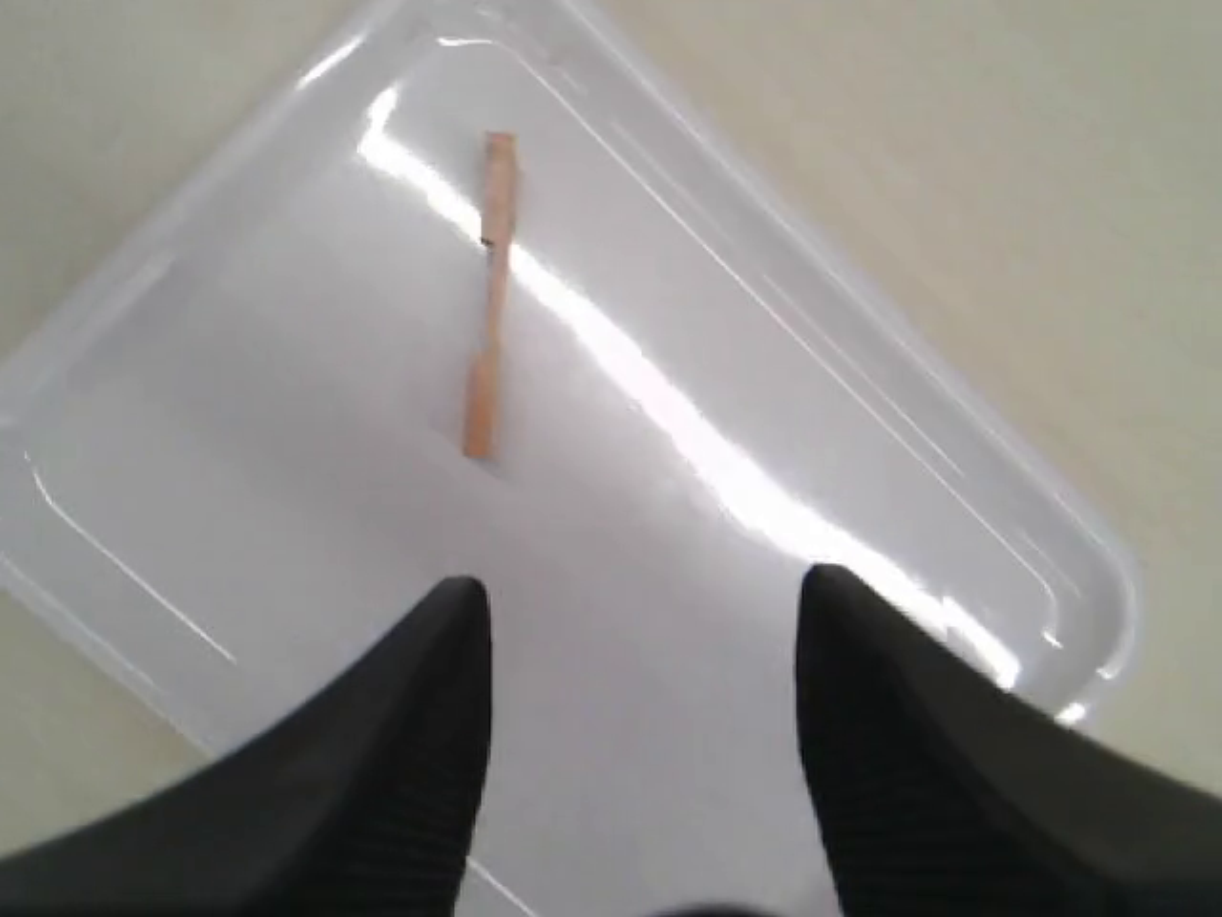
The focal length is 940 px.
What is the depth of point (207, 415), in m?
0.228
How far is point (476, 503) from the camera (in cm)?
23.6
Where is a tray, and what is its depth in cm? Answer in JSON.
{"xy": [251, 575], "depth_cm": 23.1}
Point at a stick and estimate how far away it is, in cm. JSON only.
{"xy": [491, 295], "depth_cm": 23.4}
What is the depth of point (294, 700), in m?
0.234
